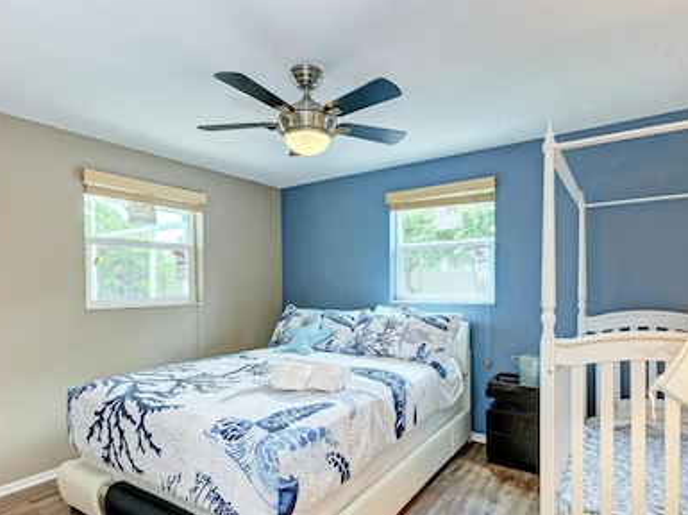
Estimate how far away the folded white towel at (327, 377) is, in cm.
230.1
